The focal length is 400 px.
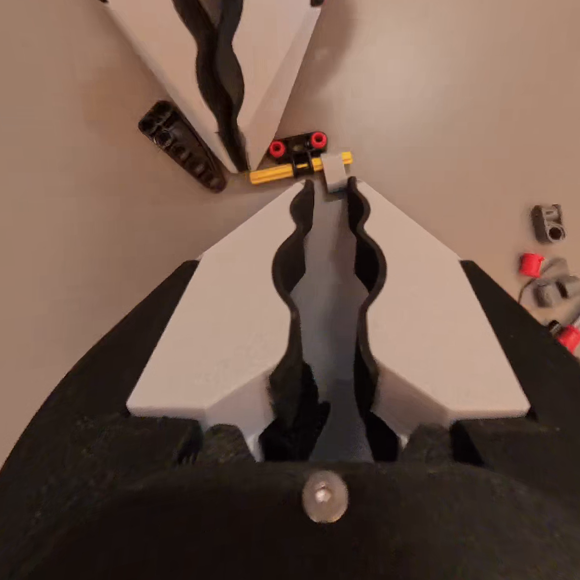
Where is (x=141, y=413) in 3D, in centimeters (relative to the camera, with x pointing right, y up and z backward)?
(-2.3, -1.8, -7.0)

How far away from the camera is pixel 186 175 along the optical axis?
0.508ft

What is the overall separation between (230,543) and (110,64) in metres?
0.171

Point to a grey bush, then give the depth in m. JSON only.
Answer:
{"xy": [334, 171], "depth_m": 0.144}

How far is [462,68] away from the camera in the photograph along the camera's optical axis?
144 millimetres

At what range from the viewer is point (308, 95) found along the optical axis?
0.149 meters

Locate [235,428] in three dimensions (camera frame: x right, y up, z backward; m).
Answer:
(-0.008, -0.020, -0.065)

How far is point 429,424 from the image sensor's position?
2.70 inches

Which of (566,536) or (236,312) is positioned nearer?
(566,536)

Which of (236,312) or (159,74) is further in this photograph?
(159,74)

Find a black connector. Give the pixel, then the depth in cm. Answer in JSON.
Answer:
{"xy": [298, 145], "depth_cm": 14.7}

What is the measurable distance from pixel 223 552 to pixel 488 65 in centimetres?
17.5

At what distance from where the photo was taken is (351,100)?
148mm

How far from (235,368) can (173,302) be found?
22 mm

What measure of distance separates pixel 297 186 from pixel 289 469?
86 millimetres

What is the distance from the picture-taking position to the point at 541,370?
0.226ft

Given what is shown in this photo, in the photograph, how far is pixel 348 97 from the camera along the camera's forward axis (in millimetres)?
148

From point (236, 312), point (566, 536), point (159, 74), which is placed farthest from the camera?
point (159, 74)

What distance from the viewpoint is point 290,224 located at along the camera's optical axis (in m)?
0.105
